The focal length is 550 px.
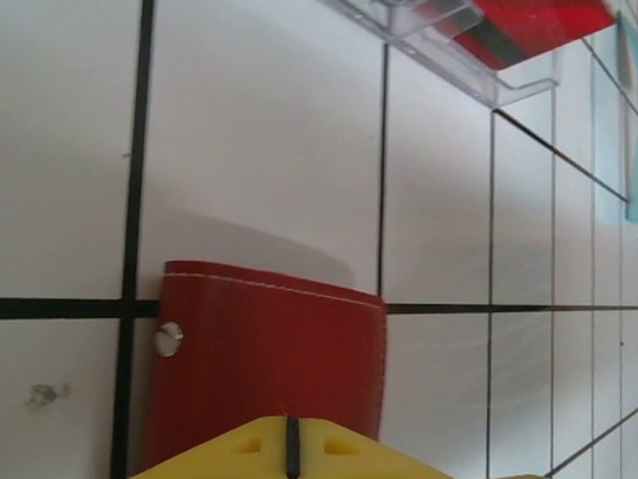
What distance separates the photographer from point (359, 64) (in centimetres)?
18.8

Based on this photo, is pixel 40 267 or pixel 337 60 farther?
pixel 337 60

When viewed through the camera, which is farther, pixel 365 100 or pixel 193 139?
pixel 365 100

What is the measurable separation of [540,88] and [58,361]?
0.928 ft

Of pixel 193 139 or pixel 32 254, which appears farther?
pixel 193 139

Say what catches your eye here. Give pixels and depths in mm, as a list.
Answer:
- holder (266,368): 120 mm

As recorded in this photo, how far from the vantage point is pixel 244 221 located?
0.144 meters

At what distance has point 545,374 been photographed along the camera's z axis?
33.5cm

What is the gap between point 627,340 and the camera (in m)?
0.525

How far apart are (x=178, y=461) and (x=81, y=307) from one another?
48 mm

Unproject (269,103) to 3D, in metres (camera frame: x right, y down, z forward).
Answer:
(-0.014, -0.038, 0.152)

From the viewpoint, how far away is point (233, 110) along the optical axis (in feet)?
0.466

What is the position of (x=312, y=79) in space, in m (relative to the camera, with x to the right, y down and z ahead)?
(-0.002, -0.049, 0.168)

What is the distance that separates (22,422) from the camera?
9.8cm

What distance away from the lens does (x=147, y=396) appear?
0.119m

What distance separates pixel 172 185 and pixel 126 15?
38mm

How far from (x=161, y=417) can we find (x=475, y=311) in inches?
7.05

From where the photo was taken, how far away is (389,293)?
198mm
